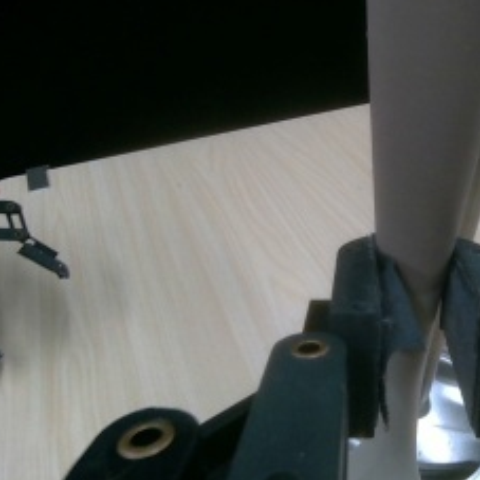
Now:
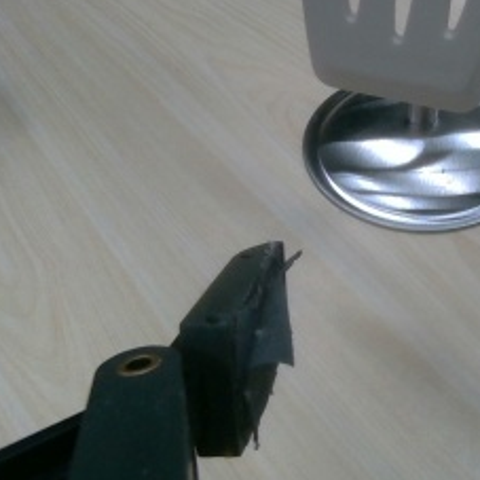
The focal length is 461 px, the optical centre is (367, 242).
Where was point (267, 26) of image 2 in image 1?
[323, 254]
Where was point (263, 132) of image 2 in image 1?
hidden
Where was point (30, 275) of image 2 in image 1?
hidden
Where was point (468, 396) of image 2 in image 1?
out of view
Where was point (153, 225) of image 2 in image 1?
hidden
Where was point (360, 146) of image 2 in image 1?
hidden
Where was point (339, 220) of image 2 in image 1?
hidden
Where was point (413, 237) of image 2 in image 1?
out of view
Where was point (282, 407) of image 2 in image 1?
out of view
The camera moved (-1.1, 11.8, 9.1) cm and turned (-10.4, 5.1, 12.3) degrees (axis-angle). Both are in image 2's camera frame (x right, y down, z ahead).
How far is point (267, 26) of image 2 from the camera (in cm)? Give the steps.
Same point in image 1: (323, 254)
Lens distortion: small
Without the rotation = (323, 254) rotated by (10.4, -5.1, -12.3) degrees = (275, 184)
Shift in y = 184 - 26 = 158 px
Pixels from centre = 184 - 242 = -58 px
Depth = (focal length · move down - pixels from centre · move ahead) / shift = (461 · 11.8 - (-58) · 9.1) / 158 = (5439.8 - (-527.8)) / 158 = 5967.6 / 158 = 37.8 cm
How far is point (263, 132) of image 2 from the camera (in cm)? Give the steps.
Same point in image 1: hidden, so can't triangulate
Depth ≈ 30.1 cm
